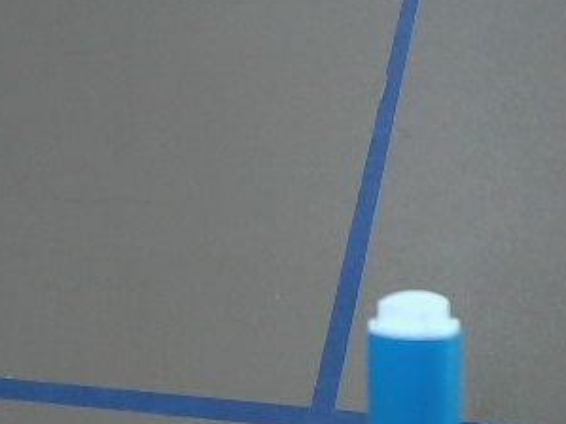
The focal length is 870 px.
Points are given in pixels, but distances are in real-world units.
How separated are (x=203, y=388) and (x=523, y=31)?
28.2cm

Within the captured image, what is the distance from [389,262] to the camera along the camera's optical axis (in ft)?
1.329

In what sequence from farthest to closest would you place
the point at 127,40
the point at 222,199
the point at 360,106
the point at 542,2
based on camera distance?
the point at 127,40 → the point at 542,2 → the point at 360,106 → the point at 222,199

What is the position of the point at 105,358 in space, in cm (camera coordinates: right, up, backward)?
(-8.0, -6.6, -39.5)

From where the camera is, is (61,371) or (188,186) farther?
(188,186)

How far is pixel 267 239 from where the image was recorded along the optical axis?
1.403 feet

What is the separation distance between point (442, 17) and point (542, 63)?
73mm

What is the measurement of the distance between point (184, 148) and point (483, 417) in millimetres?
227

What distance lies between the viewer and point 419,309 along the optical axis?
0.144m

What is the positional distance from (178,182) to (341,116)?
96 mm

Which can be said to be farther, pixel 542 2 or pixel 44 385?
pixel 542 2

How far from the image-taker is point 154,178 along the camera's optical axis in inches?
18.55

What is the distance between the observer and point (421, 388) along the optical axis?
5.46 inches

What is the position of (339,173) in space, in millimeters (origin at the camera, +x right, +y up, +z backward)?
(29, 20, -451)

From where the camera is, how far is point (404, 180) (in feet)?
1.440

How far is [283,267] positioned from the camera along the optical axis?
41.4 centimetres

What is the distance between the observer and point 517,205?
16.33 inches

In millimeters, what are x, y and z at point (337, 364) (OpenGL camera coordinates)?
(24, -65, -372)

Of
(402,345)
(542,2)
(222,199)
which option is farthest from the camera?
(542,2)

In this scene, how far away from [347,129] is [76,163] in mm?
150

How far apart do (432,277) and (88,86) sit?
25.7 centimetres

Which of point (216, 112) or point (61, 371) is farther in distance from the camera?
point (216, 112)

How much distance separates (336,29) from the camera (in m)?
0.535
